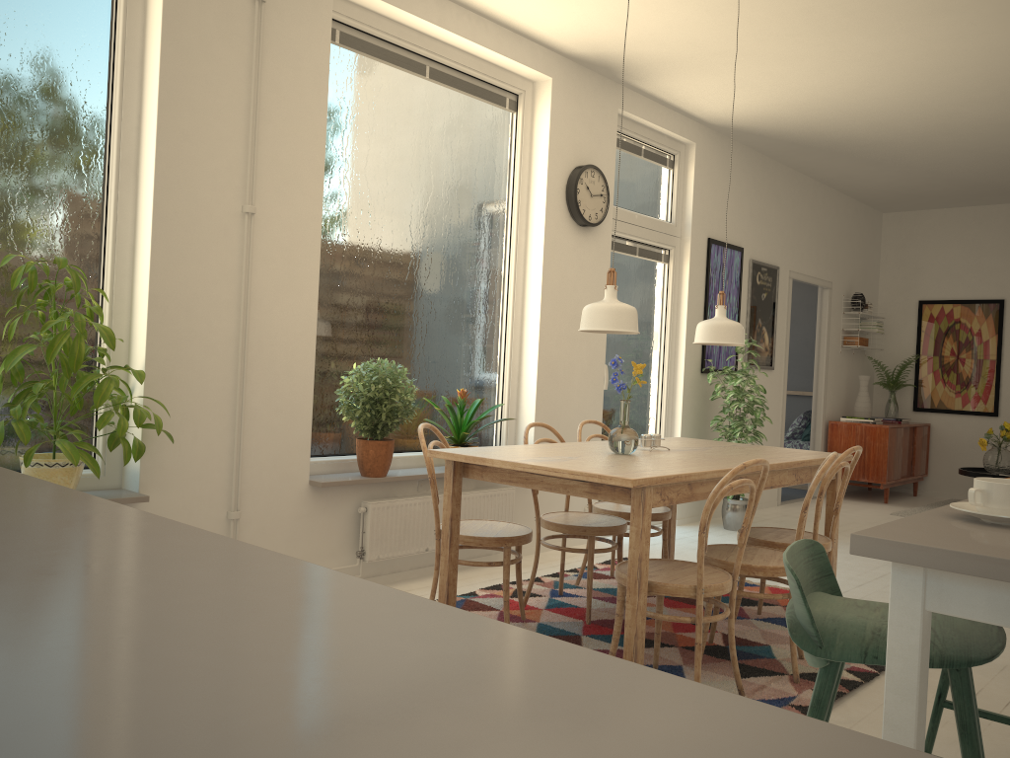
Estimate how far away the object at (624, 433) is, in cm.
342.0
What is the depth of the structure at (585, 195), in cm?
528.0
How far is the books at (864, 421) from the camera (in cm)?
818.8
